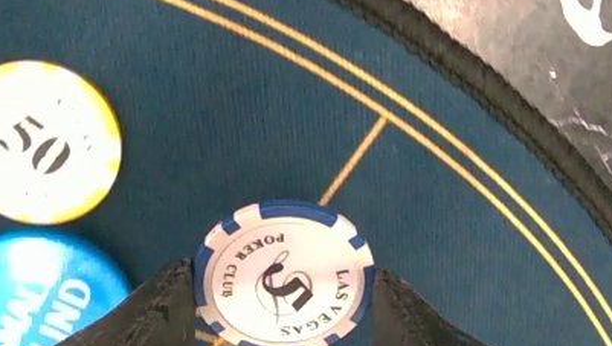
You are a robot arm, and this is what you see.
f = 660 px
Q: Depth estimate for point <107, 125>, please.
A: 158mm
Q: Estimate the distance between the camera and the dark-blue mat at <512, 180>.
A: 176mm
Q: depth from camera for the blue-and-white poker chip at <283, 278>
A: 142mm
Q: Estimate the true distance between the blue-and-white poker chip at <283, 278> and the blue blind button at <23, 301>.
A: 73mm
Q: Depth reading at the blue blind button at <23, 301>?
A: 167mm
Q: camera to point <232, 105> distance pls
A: 161mm
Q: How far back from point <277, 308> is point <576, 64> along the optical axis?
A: 28mm
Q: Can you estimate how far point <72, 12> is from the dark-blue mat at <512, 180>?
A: 117mm
